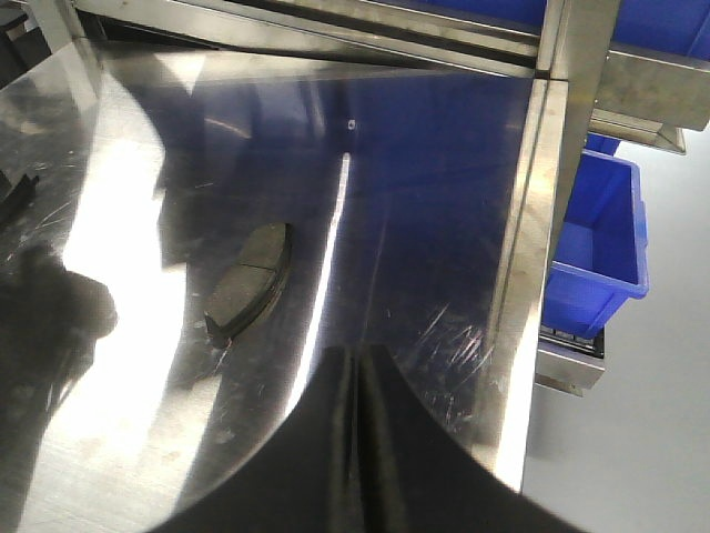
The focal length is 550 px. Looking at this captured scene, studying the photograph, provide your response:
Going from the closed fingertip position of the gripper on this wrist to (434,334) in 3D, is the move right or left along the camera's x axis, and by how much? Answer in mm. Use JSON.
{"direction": "right", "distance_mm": 53}

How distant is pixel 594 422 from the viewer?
3.813 ft

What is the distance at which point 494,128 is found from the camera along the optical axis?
531 mm

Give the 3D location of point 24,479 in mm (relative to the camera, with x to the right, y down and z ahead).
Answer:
(-183, 128, 309)

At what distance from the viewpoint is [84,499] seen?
0.299 metres

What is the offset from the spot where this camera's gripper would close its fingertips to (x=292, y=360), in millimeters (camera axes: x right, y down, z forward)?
(-40, 42, 237)

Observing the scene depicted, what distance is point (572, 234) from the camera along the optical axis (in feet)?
4.169

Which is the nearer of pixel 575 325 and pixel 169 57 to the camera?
pixel 169 57

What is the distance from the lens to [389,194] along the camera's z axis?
471 mm

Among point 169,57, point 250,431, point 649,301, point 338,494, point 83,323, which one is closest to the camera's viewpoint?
point 338,494

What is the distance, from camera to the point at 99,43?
2.379ft

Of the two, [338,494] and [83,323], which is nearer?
[338,494]

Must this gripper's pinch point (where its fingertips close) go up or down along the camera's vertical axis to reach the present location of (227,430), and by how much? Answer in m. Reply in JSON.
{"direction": "down", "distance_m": 0.076}

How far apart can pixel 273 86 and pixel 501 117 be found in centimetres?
25.2

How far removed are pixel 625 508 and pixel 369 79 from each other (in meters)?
0.941

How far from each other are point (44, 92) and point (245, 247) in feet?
1.293

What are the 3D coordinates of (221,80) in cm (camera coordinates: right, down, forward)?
(-15.2, -19.4, 63.2)

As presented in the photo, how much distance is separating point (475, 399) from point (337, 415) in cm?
26.2

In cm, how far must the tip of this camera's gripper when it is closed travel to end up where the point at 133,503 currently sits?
23.7

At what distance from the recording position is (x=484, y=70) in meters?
0.610

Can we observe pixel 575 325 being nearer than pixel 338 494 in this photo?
No

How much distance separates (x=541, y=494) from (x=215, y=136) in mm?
929

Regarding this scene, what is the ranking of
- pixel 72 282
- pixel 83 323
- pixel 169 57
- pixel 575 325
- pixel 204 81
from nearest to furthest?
pixel 83 323
pixel 72 282
pixel 204 81
pixel 169 57
pixel 575 325

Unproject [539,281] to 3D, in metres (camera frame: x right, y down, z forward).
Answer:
(0.131, 0.023, 0.392)

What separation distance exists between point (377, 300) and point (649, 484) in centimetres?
97.4

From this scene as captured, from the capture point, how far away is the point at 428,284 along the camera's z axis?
39.6 cm

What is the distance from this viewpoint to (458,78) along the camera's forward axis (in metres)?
0.598
